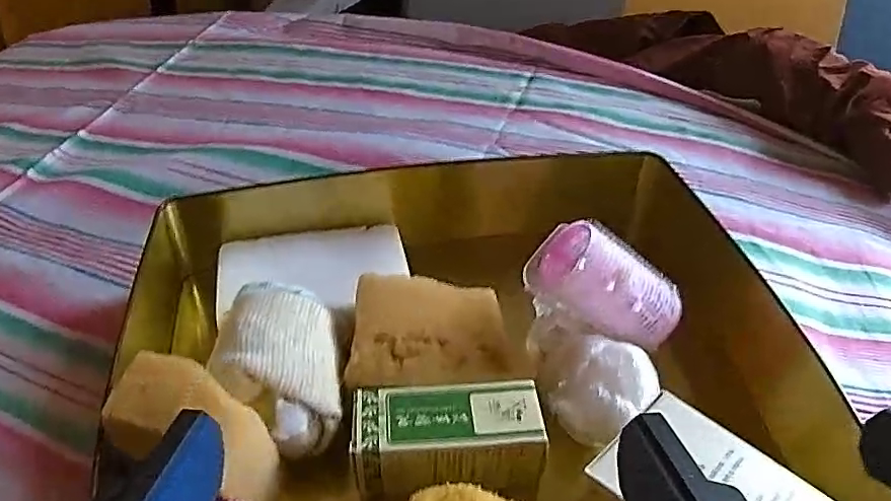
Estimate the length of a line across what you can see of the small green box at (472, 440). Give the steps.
Real size ≈ 7.1 cm
Edges: (350, 442), (546, 439)
Size in pixels = √((546 - 350)² + (442 - 439)²) = 196 px
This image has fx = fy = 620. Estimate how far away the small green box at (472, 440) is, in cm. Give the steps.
Distance from the camera = focal length × real size / size in pixels = 620 × 7.1 / 196 = 22.5 cm
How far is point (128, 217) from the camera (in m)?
0.37
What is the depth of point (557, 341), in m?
0.27
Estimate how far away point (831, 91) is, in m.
0.41
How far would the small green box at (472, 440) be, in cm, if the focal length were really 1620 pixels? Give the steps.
Distance from the camera = focal length × real size / size in pixels = 1620 × 7.1 / 196 = 58.7 cm
